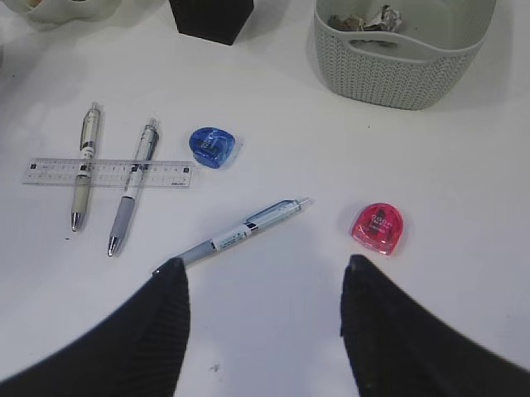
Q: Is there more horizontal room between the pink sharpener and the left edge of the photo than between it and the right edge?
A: Yes
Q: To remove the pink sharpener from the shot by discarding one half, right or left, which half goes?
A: Right
